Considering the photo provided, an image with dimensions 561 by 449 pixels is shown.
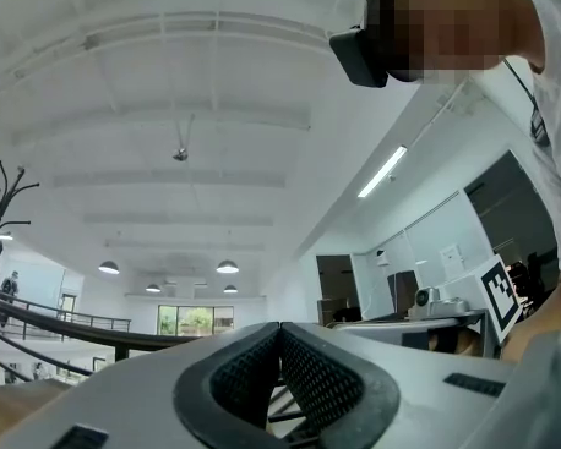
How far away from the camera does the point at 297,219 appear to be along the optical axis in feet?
13.012

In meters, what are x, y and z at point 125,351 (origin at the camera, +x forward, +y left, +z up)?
(0.646, 0.786, -0.630)

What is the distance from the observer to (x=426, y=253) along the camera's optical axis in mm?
3256

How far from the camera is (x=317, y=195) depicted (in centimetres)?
298.7

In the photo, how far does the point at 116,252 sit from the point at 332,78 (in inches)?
361.91

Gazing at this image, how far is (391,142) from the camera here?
1622 millimetres

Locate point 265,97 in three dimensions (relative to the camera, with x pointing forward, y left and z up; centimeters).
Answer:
(278.4, 25.4, 213.6)

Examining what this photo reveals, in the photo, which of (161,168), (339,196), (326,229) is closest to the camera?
(339,196)

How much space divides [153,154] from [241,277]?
6.871m

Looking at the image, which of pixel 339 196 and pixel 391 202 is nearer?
pixel 339 196

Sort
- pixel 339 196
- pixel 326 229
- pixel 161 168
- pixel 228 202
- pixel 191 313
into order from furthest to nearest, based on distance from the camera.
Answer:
pixel 191 313, pixel 228 202, pixel 161 168, pixel 326 229, pixel 339 196

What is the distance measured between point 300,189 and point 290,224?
94.4 centimetres

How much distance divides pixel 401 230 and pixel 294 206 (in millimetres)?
2617

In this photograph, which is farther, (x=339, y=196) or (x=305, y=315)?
(x=305, y=315)

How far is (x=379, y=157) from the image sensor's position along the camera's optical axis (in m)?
1.788

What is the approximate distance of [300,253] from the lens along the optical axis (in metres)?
4.195

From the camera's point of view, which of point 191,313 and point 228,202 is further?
point 191,313

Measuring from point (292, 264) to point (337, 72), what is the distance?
14.449ft

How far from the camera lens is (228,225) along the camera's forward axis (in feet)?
19.376

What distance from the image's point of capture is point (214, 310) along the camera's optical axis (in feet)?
26.110

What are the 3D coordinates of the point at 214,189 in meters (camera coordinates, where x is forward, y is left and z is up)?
(4.648, 1.698, 0.936)

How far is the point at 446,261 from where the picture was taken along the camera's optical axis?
2.801 meters

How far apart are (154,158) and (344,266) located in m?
5.835
